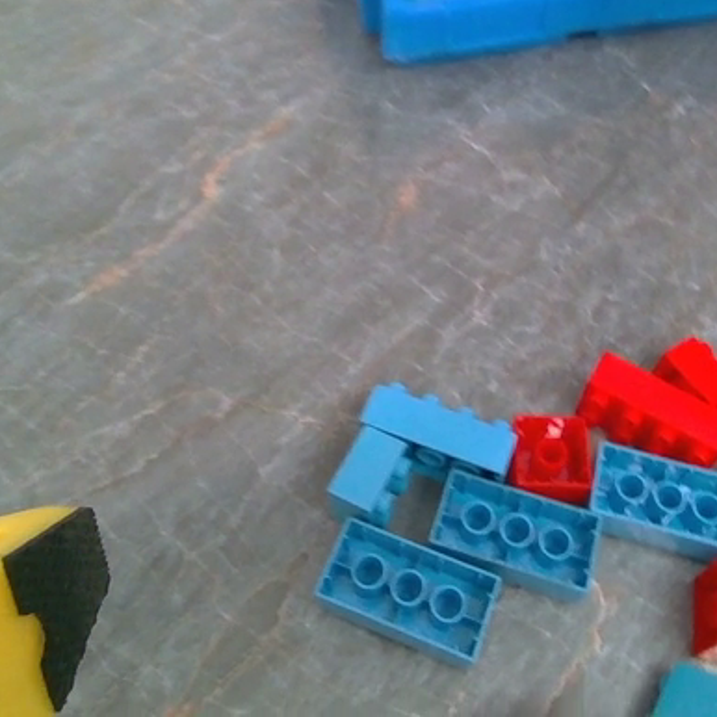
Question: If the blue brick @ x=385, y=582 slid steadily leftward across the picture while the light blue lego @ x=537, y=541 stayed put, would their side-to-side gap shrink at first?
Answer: no

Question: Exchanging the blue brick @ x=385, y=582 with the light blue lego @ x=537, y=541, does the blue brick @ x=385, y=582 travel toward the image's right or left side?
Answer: right

